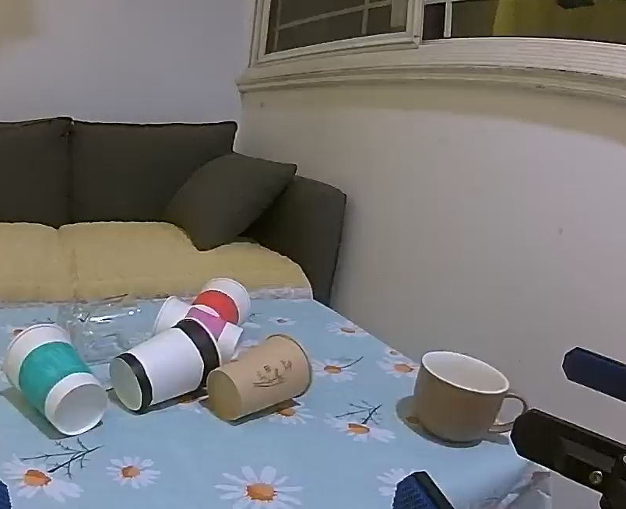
Query: Can you tell me whether the teal-banded cup seen at [53, 379] or the black-banded white cup seen at [168, 367] is closer to the camera?
Result: the teal-banded cup
Query: Is it the dark sofa seen at [71, 214] or the red cup seen at [223, 301] that's closer to the camera?
Result: the red cup
Query: Need depth of the brown kraft cup seen at [259, 375] from the camera.
Result: 0.435 m
Query: I need to know if pixel [528, 380] is closer than 2 m to the camera. Yes or no?
Result: yes
Query: What is the depth value of pixel [316, 161]?
Result: 1.398 m
Query: For pixel [425, 349] and the beige mug seen at [464, 397], whose distance to the camera is larger?
Result: pixel [425, 349]
Query: the depth at pixel [516, 324]?
Result: 0.855 m
